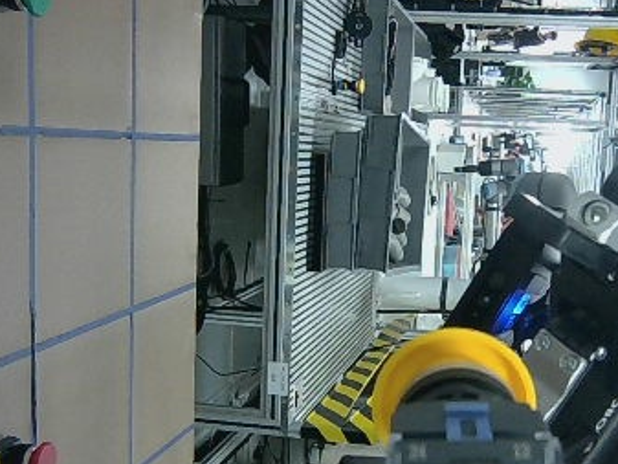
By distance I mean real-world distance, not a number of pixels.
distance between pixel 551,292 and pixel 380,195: 2.00 m
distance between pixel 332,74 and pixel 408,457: 2.22 m
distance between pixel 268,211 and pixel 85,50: 1.05 m
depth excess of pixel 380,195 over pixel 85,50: 1.22 m
